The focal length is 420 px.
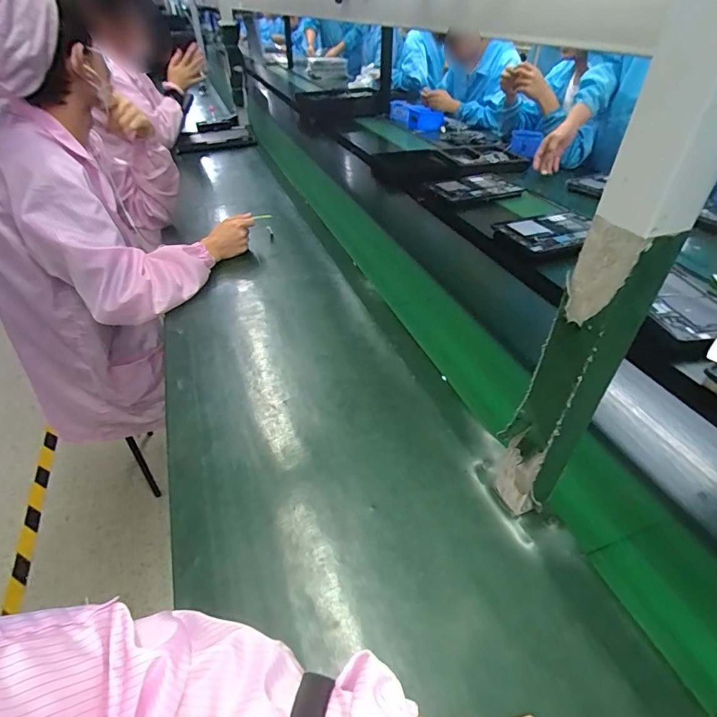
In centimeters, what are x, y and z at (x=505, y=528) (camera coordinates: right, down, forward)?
(15.5, 17.9, 44.5)

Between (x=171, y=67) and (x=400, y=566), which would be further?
(x=171, y=67)

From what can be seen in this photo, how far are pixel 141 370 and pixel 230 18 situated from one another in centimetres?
173.8

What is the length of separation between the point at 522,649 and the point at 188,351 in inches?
23.66

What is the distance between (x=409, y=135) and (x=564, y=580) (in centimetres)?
185.7

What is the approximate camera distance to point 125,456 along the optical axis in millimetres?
1352

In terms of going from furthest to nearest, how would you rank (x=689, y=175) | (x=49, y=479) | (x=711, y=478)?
(x=49, y=479) → (x=711, y=478) → (x=689, y=175)

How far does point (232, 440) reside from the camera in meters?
0.553

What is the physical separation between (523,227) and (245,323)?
2.251ft

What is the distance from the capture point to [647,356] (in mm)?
668

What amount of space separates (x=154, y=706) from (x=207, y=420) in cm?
33.7

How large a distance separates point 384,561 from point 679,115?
416mm

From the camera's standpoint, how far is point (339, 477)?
1.659 feet

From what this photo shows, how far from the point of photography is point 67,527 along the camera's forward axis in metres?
1.223

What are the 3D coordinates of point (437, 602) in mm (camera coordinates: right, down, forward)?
(74, 229, 397)

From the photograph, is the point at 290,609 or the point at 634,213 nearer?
the point at 634,213

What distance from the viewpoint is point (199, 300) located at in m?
0.819

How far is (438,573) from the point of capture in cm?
41.5

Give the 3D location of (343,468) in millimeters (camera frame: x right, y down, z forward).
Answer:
(-18, 134, 516)

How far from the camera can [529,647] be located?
1.204 ft

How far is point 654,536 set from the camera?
44.9 cm

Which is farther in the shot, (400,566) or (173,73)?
(173,73)

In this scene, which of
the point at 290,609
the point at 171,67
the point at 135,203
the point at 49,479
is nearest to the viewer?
the point at 290,609
